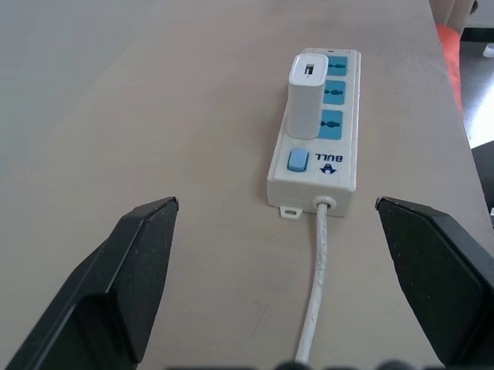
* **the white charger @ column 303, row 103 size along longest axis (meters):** 0.057
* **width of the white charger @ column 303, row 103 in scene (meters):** 0.022
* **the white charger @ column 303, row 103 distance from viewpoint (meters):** 0.197
